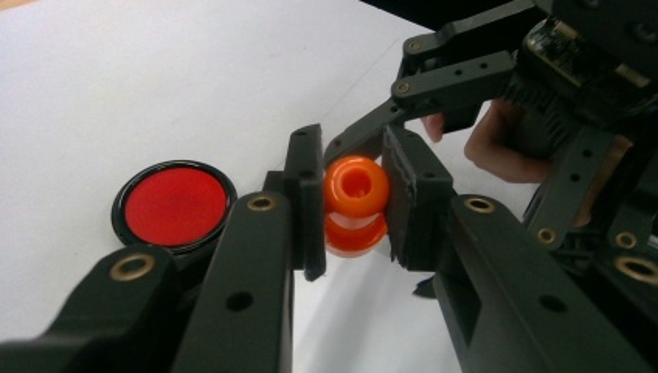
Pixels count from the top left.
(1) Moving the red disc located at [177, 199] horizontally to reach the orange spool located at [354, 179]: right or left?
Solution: Right.
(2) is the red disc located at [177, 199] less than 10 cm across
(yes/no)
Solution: Yes.
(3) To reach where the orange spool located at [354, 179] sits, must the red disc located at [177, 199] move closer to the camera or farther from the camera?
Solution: Closer.
